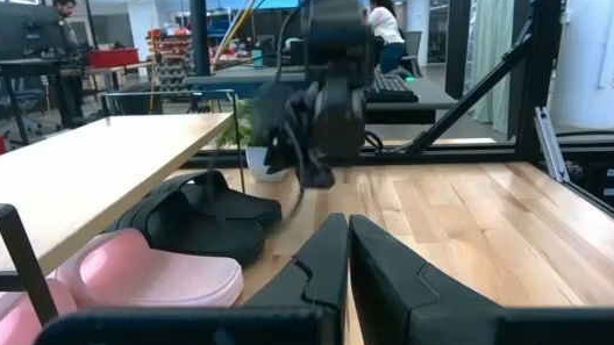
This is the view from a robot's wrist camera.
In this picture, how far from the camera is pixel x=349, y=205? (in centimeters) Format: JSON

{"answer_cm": 60.3}

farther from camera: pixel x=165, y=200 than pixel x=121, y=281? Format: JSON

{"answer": true}

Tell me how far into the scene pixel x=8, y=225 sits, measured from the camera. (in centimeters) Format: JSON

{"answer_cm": 18.4}

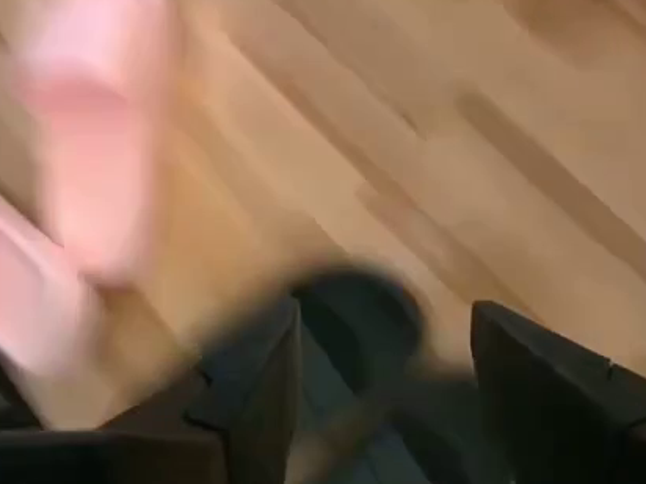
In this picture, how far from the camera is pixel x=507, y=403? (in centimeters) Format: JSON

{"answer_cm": 8.8}

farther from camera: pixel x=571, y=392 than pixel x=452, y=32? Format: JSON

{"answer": false}

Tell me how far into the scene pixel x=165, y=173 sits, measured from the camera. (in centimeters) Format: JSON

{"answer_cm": 41.6}

